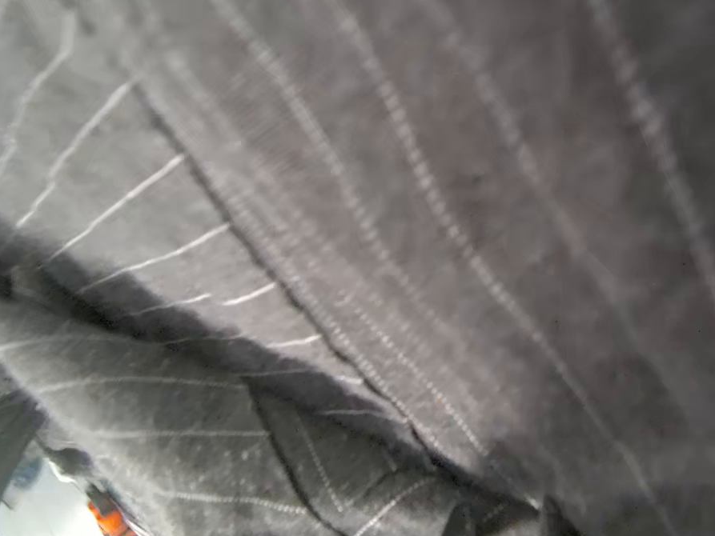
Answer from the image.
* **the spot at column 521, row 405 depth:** 85 millimeters
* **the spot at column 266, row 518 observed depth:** 138 millimeters
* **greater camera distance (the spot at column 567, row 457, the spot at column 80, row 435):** The spot at column 80, row 435
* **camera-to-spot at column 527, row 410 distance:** 85 millimeters
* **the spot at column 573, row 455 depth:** 83 millimeters
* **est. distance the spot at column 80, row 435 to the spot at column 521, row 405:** 134 millimeters
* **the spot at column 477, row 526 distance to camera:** 98 millimeters
